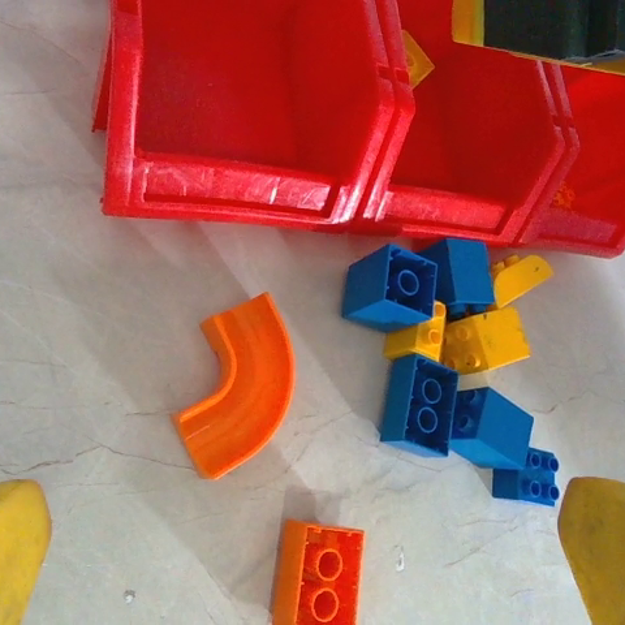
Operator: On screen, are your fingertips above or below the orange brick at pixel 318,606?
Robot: Above.
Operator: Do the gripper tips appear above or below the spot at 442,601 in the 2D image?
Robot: Above.
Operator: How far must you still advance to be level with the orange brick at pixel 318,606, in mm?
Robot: Approximately 75 millimeters.
